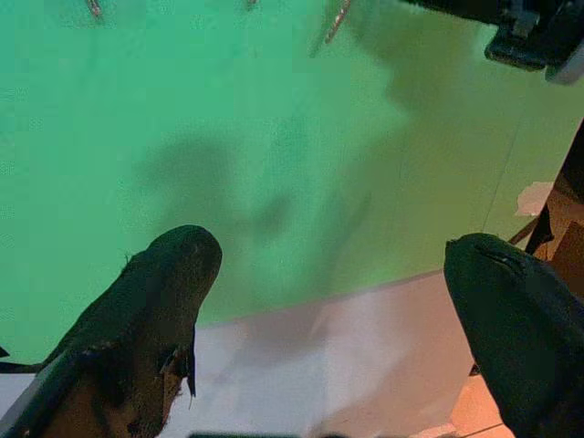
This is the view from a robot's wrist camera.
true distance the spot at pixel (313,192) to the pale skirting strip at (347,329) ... 20.8cm.
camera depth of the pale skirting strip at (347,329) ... 44.6cm.
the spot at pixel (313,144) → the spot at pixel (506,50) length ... 15.3cm.
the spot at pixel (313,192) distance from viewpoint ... 31.6cm.
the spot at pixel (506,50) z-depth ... 15.7cm.
